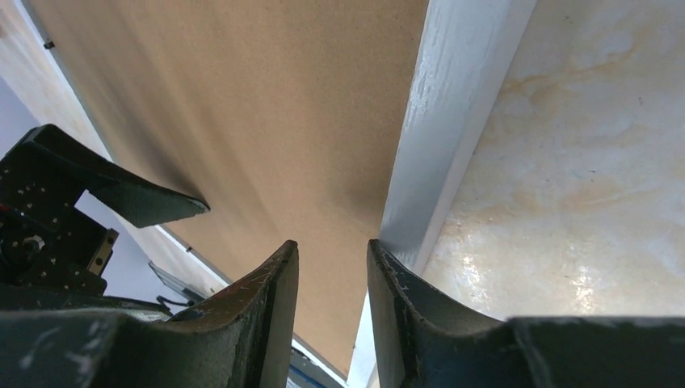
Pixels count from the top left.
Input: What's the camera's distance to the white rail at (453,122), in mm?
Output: I'd say 96 mm.
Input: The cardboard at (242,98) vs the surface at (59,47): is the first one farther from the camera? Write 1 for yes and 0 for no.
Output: 0
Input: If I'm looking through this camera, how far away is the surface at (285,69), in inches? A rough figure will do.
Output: Approximately 5 in.
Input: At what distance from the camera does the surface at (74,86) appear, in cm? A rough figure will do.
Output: Around 30 cm.
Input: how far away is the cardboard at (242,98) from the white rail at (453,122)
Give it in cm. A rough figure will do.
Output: Around 10 cm.
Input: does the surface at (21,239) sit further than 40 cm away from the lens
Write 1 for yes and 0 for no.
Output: 0
